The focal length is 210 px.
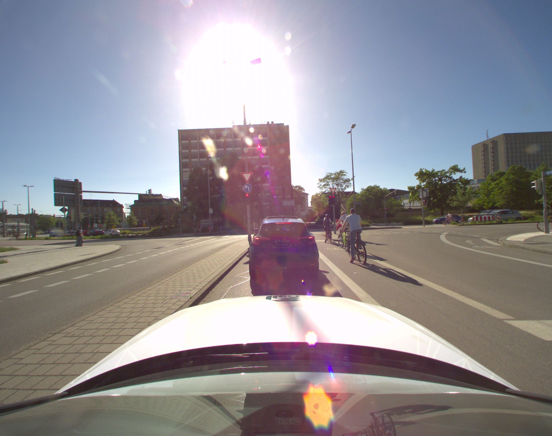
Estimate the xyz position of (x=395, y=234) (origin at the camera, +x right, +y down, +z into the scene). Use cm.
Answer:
(855, 132, 1524)

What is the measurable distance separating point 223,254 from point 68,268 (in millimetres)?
5943

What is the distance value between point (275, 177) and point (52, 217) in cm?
6689

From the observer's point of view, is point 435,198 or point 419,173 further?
point 419,173

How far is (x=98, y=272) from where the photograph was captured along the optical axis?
6875 millimetres

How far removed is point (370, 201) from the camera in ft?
135

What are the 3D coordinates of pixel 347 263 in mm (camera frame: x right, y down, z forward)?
(2258, 1523, 6870)

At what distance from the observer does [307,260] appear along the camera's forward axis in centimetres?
493

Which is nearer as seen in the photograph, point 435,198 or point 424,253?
point 424,253

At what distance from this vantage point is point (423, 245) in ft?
33.6

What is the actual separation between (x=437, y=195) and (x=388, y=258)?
46.9m

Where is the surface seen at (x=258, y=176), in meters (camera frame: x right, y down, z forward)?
(-5.82, -10.64, 55.63)

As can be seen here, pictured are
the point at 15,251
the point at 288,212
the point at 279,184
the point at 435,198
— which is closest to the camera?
the point at 15,251

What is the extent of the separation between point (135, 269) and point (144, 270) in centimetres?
41

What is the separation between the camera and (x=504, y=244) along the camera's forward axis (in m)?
9.78

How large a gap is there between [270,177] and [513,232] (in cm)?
7129

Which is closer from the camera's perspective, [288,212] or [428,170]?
[428,170]

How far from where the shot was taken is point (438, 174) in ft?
151

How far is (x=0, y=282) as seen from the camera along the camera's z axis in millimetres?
6224

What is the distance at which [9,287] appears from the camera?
5.69 metres

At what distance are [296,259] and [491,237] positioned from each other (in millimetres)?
13797

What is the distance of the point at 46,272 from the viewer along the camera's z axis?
7420 millimetres

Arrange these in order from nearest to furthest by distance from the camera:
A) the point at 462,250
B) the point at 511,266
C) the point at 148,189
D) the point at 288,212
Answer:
the point at 511,266 → the point at 462,250 → the point at 148,189 → the point at 288,212
